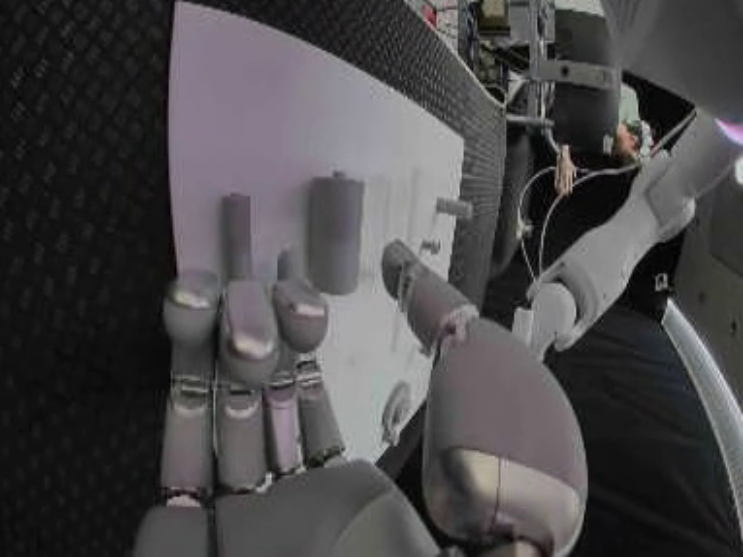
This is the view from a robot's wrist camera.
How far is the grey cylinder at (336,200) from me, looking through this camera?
0.146 meters
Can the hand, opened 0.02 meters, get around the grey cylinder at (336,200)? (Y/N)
N
